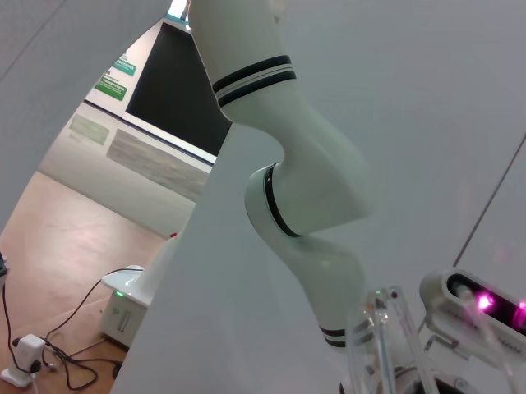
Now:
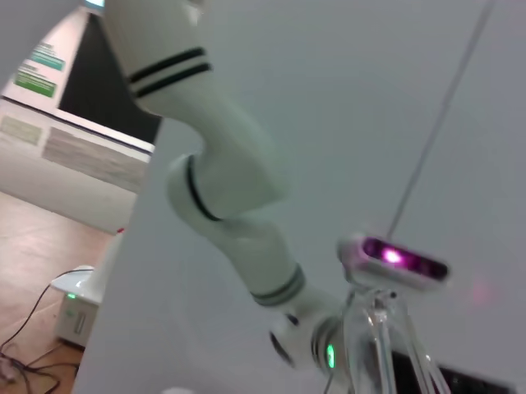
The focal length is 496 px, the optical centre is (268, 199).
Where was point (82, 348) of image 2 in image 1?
[125, 347]
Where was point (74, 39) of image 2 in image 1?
[148, 48]
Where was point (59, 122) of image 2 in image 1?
[126, 125]
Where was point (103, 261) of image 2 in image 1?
[154, 263]
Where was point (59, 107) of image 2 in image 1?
[127, 110]
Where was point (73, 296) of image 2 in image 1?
[121, 294]
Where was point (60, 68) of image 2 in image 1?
[131, 73]
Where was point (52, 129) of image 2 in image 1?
[118, 131]
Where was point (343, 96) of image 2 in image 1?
[416, 123]
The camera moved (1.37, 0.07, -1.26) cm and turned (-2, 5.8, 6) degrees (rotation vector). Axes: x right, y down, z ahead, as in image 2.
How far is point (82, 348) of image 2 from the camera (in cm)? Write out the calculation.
In image 1: (125, 347)
Lens distortion: small
Corrected for the turn = (125, 347) rotated by (2, -5.8, -6) degrees = (87, 350)
Parallax in x = 87 − 82 = 5 px, too small to triangulate
Estimated depth ≈ 206.7 cm
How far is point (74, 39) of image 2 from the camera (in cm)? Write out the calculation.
In image 1: (148, 48)
Lens distortion: small
Corrected for the turn = (148, 48) rotated by (2, -5.8, -6) degrees = (75, 40)
Parallax in x = 75 − 74 = 1 px, too small to triangulate
Estimated depth ≈ 607.2 cm
